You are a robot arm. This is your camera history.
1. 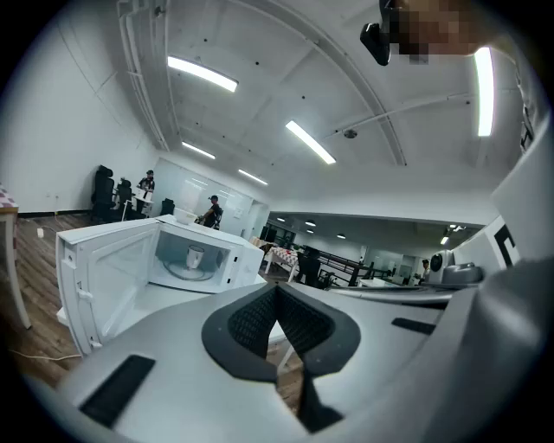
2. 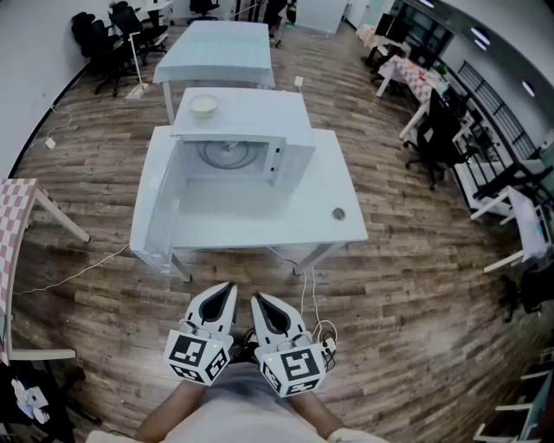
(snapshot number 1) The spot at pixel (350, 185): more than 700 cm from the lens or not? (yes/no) No.
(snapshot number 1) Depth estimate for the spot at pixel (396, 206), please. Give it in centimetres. 207 cm.
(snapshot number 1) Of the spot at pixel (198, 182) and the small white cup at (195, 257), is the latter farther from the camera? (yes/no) No.
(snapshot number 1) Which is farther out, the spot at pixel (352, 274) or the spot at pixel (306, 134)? The spot at pixel (352, 274).
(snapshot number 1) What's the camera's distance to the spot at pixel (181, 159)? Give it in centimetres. 439 cm.
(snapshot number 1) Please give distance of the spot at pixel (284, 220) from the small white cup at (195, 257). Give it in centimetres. 543 cm.
